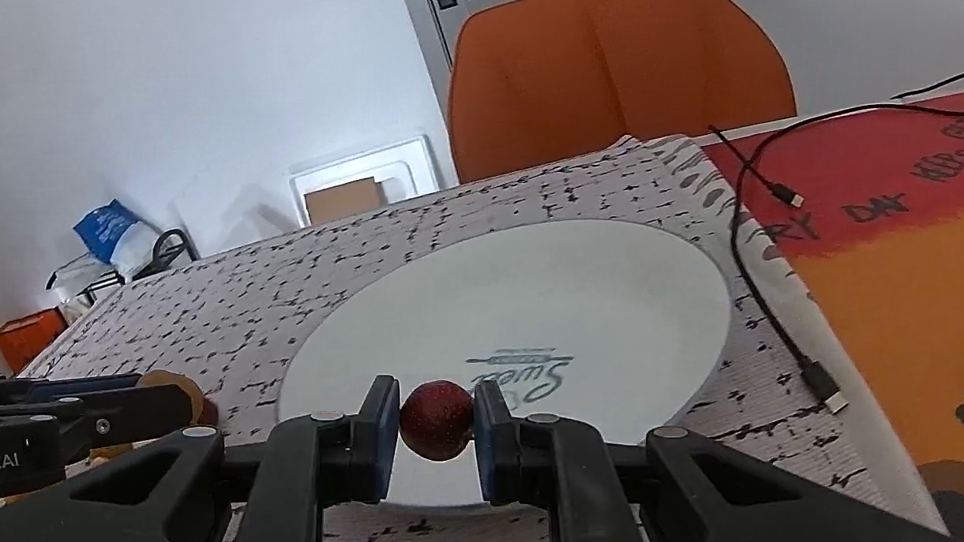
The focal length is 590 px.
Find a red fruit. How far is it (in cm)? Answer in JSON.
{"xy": [434, 421], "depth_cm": 12.3}
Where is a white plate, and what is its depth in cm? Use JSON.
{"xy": [602, 322], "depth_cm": 28.3}
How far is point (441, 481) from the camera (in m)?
0.21
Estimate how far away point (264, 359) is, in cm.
36.6
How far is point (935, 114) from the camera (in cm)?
39.2
